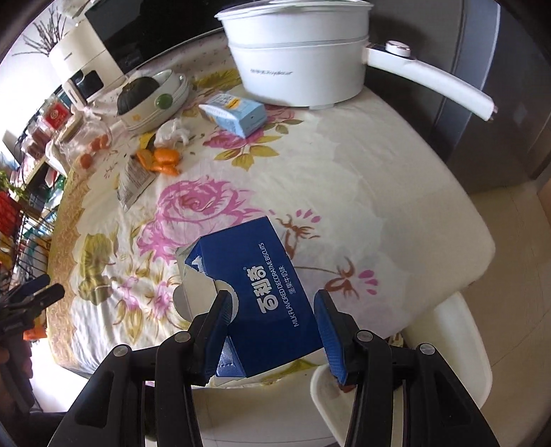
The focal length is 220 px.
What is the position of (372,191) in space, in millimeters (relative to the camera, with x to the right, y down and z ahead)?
(106, -37, 222)

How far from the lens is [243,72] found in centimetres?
28.0

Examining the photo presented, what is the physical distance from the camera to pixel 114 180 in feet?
1.087

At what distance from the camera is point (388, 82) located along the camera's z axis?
409 millimetres

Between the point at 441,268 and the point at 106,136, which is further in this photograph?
the point at 106,136

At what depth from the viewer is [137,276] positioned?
0.760 feet

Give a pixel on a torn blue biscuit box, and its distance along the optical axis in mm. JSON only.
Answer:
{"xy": [251, 274], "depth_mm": 129}

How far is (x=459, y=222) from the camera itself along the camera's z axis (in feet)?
0.605

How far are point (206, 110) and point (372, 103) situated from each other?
0.267 meters

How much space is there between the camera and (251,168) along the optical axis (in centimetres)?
26.6

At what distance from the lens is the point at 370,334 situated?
7.3cm

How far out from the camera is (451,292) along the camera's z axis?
0.159 metres

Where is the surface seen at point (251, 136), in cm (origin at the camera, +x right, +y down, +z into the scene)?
(-3.4, -12.6, 29.6)

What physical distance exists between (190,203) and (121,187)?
14.3cm

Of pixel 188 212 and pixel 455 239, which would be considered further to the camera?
pixel 188 212

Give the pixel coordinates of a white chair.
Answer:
(449,345)

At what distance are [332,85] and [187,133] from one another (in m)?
0.231

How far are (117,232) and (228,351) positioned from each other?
281mm

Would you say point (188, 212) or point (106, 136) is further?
point (106, 136)
